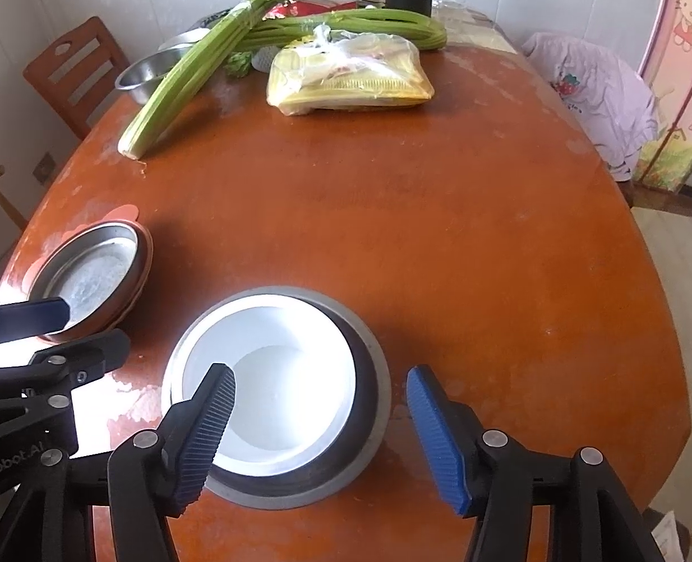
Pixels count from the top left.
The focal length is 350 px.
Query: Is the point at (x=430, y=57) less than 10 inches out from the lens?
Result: nope
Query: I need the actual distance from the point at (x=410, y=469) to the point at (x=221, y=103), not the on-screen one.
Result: 20.4 inches
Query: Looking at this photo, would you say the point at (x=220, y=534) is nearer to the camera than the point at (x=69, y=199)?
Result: yep
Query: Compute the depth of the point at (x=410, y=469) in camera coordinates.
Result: 8.3 inches
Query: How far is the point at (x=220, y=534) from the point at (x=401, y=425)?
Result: 6.1 inches
